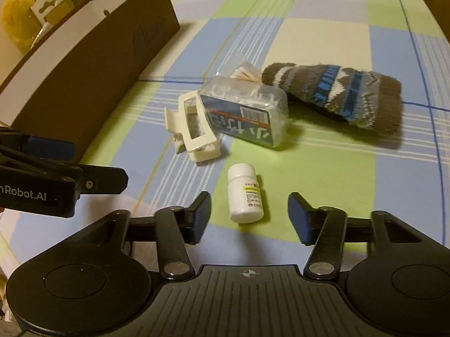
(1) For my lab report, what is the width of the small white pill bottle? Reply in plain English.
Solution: My estimate is 2.8 cm.
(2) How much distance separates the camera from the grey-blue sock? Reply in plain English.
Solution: About 21.4 cm.
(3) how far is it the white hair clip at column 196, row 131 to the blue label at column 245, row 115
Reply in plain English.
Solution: 5.8 cm
